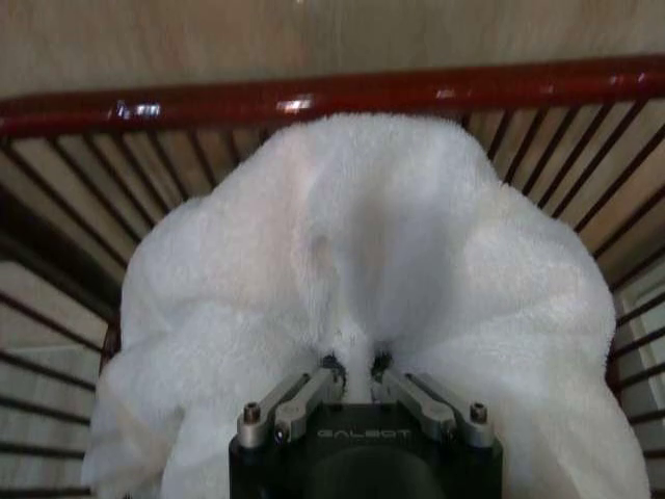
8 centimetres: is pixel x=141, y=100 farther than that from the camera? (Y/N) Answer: Y
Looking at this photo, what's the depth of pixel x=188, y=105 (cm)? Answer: about 17.8 centimetres
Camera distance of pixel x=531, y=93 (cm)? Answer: about 17.6 centimetres
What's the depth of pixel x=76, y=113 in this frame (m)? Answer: about 0.183 metres
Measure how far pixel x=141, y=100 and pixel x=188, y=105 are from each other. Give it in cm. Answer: about 2.6 centimetres
